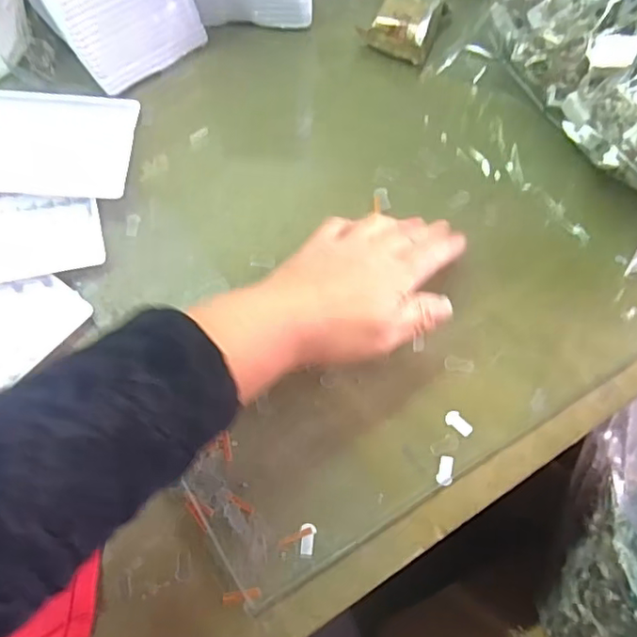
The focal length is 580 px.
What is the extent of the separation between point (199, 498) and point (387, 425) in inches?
4.86

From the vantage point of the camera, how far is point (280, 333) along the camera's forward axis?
0.287 m

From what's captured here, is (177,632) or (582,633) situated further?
(582,633)

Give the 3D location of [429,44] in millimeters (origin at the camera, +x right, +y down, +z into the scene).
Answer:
(84, -208, 468)

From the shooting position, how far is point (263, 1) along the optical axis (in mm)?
462

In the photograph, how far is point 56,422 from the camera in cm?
21.3

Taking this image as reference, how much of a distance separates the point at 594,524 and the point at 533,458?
0.128 m

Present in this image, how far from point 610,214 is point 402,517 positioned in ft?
0.877

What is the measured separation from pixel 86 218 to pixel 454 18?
334 mm

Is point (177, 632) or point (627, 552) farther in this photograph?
point (627, 552)

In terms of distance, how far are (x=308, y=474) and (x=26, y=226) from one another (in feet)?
0.850

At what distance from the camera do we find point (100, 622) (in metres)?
0.313

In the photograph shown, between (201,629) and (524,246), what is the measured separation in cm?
32.4

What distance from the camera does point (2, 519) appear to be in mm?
188

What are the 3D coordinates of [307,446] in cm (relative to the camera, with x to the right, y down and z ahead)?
(-0.8, 8.1, 35.5)

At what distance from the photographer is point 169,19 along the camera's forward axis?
44.3 centimetres

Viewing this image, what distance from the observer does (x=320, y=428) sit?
1.179 feet

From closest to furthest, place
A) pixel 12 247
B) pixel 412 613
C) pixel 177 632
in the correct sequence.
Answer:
pixel 177 632, pixel 12 247, pixel 412 613

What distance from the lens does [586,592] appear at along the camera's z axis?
430 mm

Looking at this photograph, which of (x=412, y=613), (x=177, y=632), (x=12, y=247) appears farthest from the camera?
(x=412, y=613)

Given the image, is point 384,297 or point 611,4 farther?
point 611,4

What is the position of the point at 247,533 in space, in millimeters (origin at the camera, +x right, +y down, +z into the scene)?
(-42, 128, 333)

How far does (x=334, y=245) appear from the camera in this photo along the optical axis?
35.6cm
